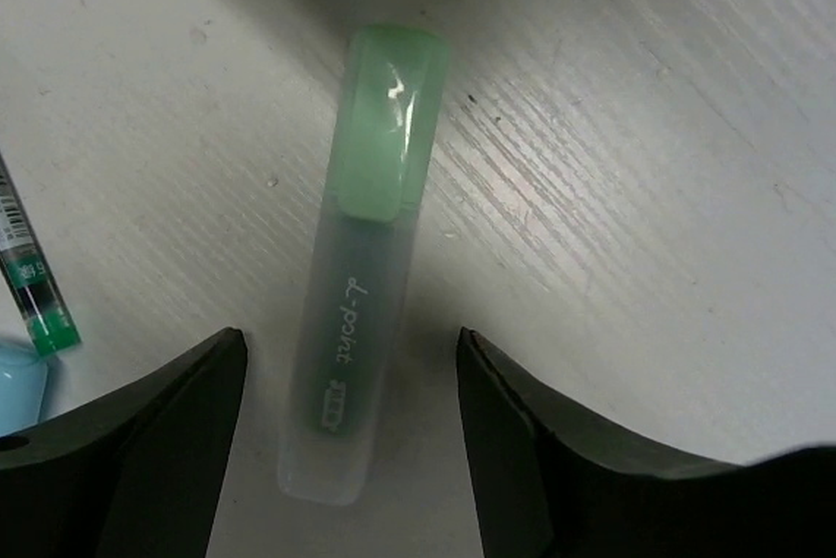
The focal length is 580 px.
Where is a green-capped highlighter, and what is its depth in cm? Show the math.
Position in the image: (397, 66)
Endpoints: (317, 501), (404, 27)
Size in the image = √((404 - 317)² + (501 - 27)²) = 482 px
True size ≈ 12.7 cm
Depth = focal length × true size / size in the image = 580 × 12.7 / 482 = 15.3 cm
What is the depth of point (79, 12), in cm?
14.6
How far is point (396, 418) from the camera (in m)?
0.155
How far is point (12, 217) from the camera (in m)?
0.147
